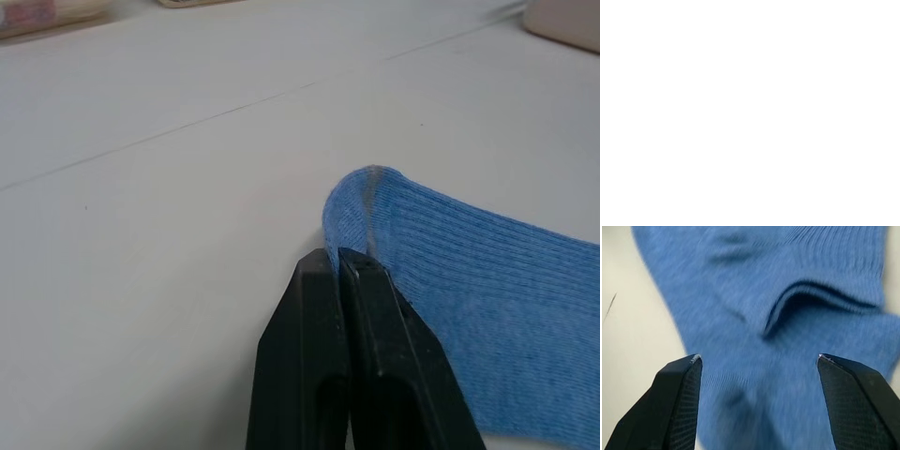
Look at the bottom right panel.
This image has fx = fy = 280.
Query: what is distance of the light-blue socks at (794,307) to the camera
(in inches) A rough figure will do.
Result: around 5 inches
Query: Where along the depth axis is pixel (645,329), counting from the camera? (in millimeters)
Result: around 157 millimeters
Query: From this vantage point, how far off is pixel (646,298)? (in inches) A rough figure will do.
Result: around 7 inches
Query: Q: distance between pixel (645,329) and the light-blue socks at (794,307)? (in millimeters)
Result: around 85 millimeters
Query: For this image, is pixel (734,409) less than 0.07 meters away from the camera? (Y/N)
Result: N
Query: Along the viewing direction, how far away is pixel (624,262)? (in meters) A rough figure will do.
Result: around 0.19 meters
